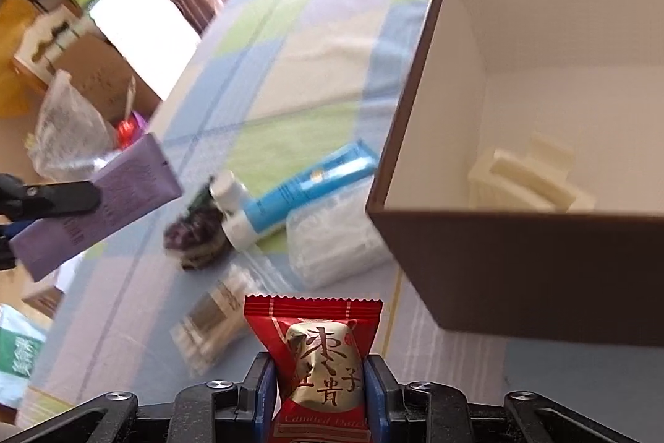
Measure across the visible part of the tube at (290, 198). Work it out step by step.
Actual span ≈ 13.6 cm
Edge pixels: (227, 236), (371, 151)
Apparent span = √((371 - 227)² + (236 - 151)²) = 167 px
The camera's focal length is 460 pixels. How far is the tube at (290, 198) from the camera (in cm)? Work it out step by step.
Depth = focal length × actual span / apparent span = 460 × 13.6 / 167 = 37.5 cm
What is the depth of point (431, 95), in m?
0.238
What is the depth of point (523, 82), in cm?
32.7
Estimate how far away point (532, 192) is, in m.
0.247
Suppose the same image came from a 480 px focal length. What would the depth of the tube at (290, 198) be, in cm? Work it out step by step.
Depth = focal length × actual span / apparent span = 480 × 13.6 / 167 = 39.1 cm
